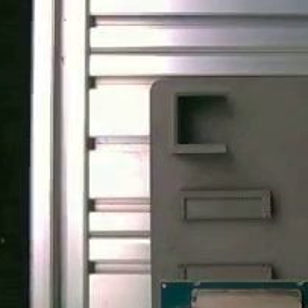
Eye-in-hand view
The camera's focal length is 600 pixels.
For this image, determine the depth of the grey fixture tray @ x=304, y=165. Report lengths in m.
That's 0.377 m.

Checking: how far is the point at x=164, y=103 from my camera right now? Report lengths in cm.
Maybe 38.4 cm.

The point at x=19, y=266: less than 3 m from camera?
Yes.

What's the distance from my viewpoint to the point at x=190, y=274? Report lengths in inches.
The point at x=190, y=274 sits about 14.8 in away.

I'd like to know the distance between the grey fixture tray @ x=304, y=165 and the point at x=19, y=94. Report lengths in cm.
They're about 95.9 cm apart.

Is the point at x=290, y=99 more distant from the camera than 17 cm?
Yes.

